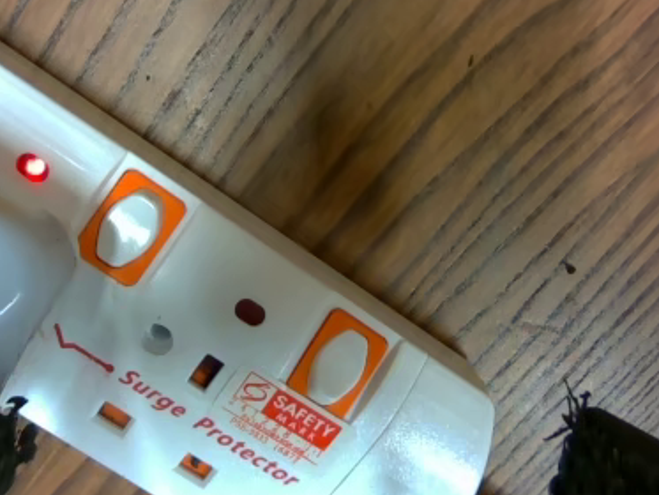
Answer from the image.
Query: To reach the small red light at (32, 163), how far do I go left or right, up or down, forward or back?
Result: Left by 5 centimetres, up by 3 centimetres, forward by 4 centimetres.
